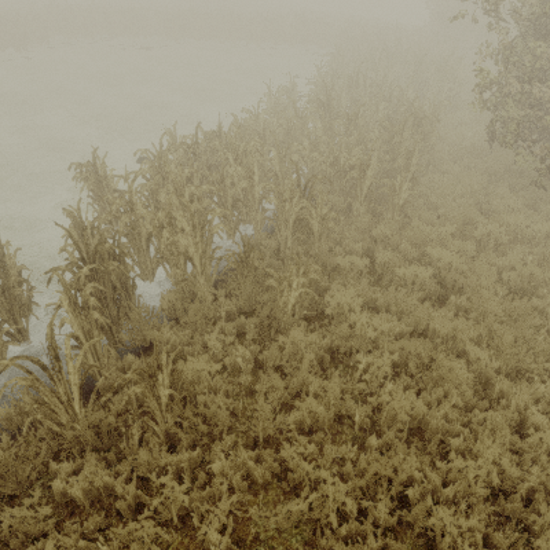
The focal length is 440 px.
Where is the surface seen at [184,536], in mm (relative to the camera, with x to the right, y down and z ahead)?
(-880, 2596, 4407)

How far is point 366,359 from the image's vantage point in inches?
224

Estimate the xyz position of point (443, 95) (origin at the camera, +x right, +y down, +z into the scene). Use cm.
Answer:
(612, -648, 1560)

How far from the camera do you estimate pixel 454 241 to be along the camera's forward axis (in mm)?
7863

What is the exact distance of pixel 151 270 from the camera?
782cm

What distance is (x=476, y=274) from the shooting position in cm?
767

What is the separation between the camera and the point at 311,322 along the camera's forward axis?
7.01m

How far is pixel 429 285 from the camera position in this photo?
7.44 meters

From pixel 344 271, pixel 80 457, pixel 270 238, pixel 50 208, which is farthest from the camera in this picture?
pixel 50 208

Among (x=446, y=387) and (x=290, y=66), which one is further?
(x=290, y=66)

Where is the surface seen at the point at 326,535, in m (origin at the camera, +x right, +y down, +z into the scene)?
(0.51, 2.53, 4.25)

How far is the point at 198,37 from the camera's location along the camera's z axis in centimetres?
3119

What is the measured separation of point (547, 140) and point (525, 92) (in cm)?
202

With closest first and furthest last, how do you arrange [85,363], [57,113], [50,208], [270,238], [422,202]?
[85,363] < [270,238] < [422,202] < [50,208] < [57,113]

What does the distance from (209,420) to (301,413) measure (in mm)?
1140

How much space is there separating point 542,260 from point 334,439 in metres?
5.25

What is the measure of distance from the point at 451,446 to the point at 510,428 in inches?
32.2

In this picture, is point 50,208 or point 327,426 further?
point 50,208

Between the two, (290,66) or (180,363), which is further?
(290,66)

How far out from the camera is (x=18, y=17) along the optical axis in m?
27.8

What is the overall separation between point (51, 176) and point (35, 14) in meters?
25.7

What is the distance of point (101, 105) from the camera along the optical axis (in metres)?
19.1

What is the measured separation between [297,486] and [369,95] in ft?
43.5
